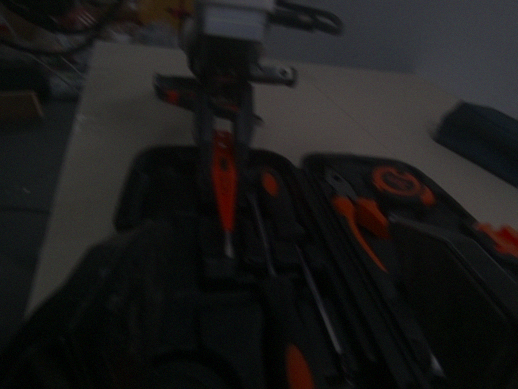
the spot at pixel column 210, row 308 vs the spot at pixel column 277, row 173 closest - The spot at pixel column 210, row 308.
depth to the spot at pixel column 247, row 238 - 22.7 cm.
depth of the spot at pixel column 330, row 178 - 31.2 cm.
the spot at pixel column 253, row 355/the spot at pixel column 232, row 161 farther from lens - The spot at pixel column 232, row 161.
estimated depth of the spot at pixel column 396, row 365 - 16.5 cm.
